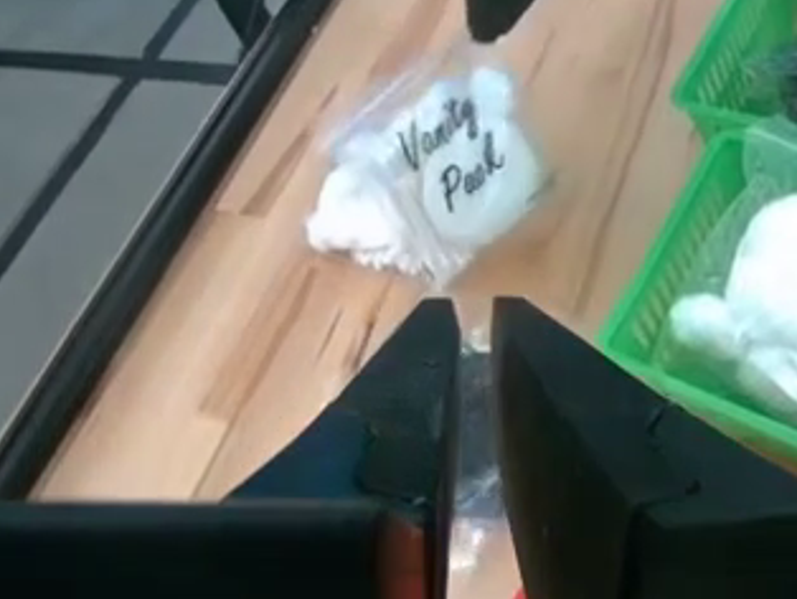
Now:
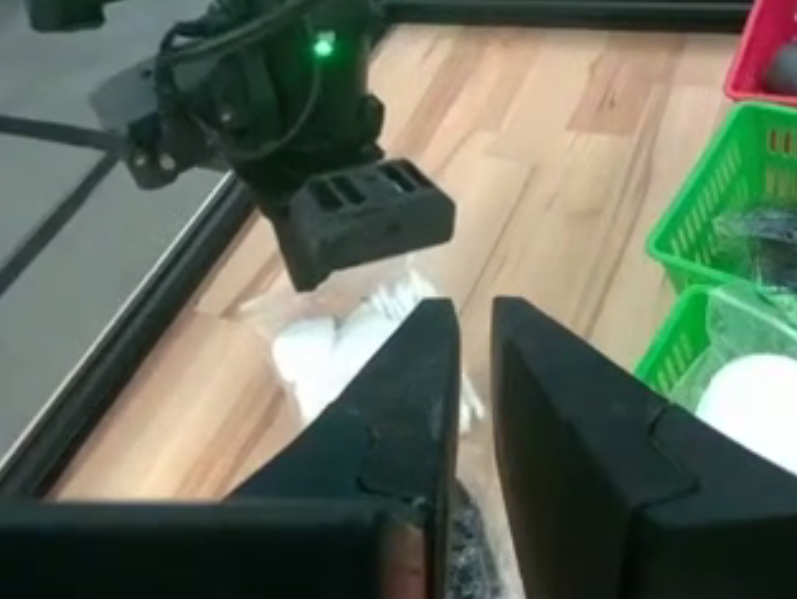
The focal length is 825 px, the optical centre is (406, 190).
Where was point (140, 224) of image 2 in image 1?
[164, 146]
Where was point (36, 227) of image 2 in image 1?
[63, 157]
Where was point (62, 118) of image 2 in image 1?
[75, 47]
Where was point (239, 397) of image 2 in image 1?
[269, 289]
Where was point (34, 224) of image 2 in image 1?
[60, 155]
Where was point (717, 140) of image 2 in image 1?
out of view
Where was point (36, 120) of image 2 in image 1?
[50, 51]
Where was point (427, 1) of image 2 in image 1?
out of view
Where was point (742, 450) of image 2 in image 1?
on the gripper
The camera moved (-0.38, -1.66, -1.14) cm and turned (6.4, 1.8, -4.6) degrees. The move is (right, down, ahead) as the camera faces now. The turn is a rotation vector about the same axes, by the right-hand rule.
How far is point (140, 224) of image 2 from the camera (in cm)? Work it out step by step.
In image 1: (164, 146)
Lens distortion: small
Without the rotation = (164, 146) rotated by (-6.4, -1.8, 4.6) degrees = (137, 218)
Disparity in y = 218 - 224 = -6 px, too small to triangulate
Depth by eye ≈ 199.6 cm
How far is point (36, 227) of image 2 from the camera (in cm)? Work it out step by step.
In image 1: (63, 157)
Lens distortion: small
Without the rotation = (63, 157) rotated by (-6.4, -1.8, 4.6) degrees = (32, 220)
Disparity in y = 220 - 227 = -7 px, too small to triangulate
Depth by eye ≈ 210.9 cm
